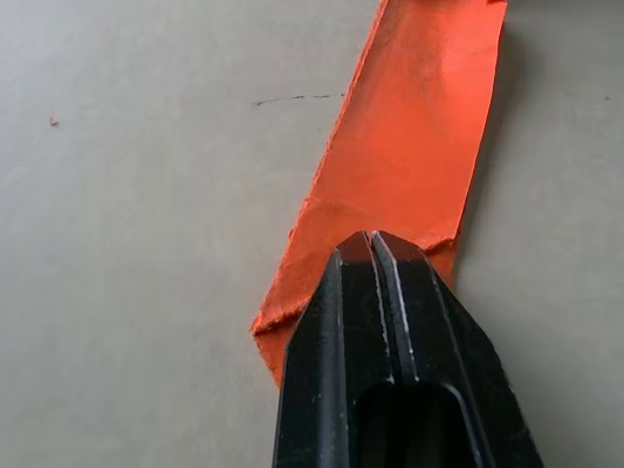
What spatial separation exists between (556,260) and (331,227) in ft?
0.170

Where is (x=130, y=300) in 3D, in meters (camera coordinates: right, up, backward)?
(-0.039, -0.014, -0.102)

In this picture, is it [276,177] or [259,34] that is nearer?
[276,177]

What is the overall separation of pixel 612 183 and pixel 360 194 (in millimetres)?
63

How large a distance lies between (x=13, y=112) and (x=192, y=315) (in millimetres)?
78

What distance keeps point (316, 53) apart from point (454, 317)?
91 millimetres

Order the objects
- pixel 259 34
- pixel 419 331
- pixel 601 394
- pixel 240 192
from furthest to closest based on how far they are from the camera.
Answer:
pixel 259 34 > pixel 240 192 > pixel 601 394 > pixel 419 331

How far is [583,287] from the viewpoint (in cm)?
9.9

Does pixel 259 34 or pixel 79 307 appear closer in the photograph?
pixel 79 307

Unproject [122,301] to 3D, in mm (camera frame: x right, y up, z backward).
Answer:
(-41, -15, -102)

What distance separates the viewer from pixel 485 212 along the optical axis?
0.353ft

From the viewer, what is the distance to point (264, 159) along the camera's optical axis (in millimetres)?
116

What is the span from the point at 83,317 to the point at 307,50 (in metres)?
0.090

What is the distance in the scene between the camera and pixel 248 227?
0.355 ft

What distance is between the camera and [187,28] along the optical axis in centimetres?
13.5

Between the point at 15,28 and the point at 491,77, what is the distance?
0.452ft

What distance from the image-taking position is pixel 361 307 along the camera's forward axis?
0.068m

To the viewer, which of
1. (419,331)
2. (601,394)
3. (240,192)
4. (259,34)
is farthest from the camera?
(259,34)

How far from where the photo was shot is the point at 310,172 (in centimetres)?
11.4

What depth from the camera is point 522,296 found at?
99 mm

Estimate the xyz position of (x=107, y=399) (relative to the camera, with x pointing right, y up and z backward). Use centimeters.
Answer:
(-4.1, -3.3, -9.4)

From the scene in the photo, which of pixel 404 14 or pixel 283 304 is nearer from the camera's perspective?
pixel 283 304

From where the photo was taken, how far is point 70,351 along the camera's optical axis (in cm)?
9.8
